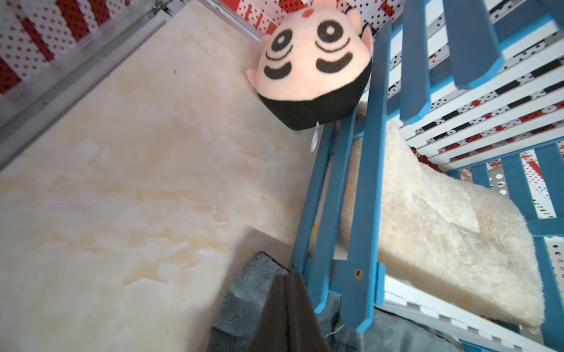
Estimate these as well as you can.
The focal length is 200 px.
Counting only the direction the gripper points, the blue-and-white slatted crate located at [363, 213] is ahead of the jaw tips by 5.0 centimeters.
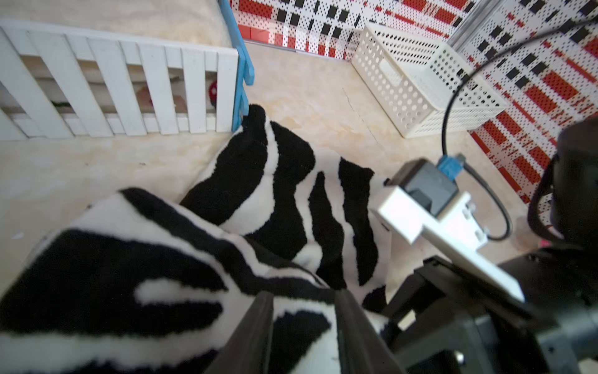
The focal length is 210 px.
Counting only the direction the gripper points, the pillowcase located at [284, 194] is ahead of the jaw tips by 15.6 centimeters.
